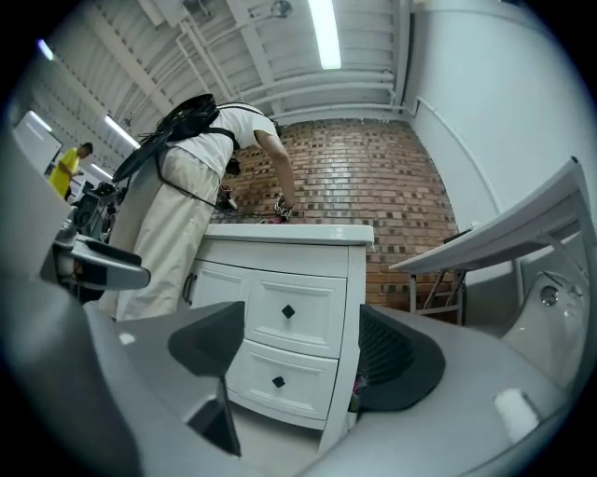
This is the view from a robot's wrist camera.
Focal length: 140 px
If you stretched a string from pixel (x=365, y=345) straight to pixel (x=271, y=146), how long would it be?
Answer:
approximately 31.3 inches
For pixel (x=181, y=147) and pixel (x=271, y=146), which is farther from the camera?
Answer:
pixel (x=271, y=146)
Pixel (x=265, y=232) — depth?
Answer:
approximately 16.8 inches
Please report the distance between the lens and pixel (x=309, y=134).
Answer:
approximately 52.6 inches
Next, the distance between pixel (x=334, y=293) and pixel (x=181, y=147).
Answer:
approximately 26.6 inches
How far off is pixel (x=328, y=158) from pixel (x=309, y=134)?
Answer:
approximately 19.4 inches
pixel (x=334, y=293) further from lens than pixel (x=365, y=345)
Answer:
yes
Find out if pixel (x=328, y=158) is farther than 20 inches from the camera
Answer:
yes
